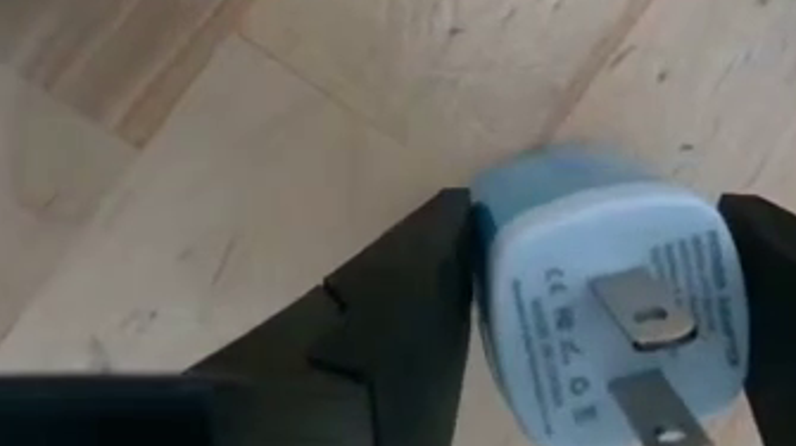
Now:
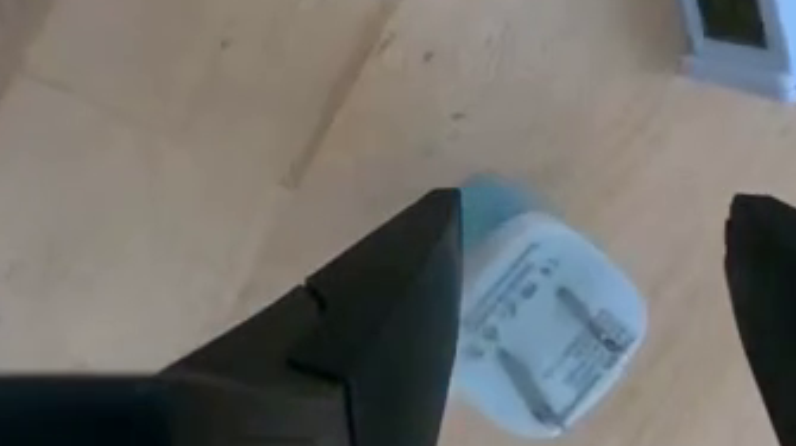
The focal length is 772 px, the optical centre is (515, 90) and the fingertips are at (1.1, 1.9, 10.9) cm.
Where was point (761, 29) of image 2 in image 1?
out of view
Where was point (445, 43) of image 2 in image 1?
[683, 64]
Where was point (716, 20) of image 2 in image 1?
out of view
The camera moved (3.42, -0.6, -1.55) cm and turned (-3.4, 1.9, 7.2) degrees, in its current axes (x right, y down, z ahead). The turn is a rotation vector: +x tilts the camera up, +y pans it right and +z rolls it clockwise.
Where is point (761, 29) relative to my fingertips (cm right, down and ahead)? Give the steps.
Same point in image 1: out of view, so can't triangulate
Depth ≈ 12.8 cm
Right of the camera = (x - centre x) * depth / focal length = (761 - 515) * 12.8 / 772 = 4.1 cm
Down from the camera = (y - centre y) * depth / focal length = (29 - 90) * 12.8 / 772 = -1.0 cm
Offset = (right, down, depth) - fingertips = (4.1, -1.0, 12.8) - (1.1, 1.9, 10.9) = (3.0, -2.9, 1.9) cm
Is that point where the fingertips would close? no
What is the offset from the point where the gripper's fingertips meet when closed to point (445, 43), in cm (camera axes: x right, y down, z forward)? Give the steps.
Same point in image 1: (683, 64)
Lens distortion: small
With the camera's turn undone = (683, 64) rotated by (3.4, -1.9, -7.2) degrees = (650, -1)
Disparity in x = 650 - 445 = 205 px
Pixels from centre = 650 - 515 = 135 px
Depth = (focal length * move right - pixels from centre * move ahead) / disparity = (772 * 3.42 - 135 * (-1.55)) / 205 = (2640.24 - (-209.25)) / 205 = 2849.49 / 205 = 13.9 cm
Right of the camera = (x - centre x) * depth / focal length = (445 - 515) * 13.9 / 772 = -1.3 cm
Down from the camera = (y - centre y) * depth / focal length = (43 - 90) * 13.9 / 772 = -0.8 cm
Offset = (right, down, depth) - fingertips = (-1.3, -0.8, 13.9) - (1.1, 1.9, 10.9) = (-2.4, -2.7, 3.0) cm
Is that point where the fingertips would close? no
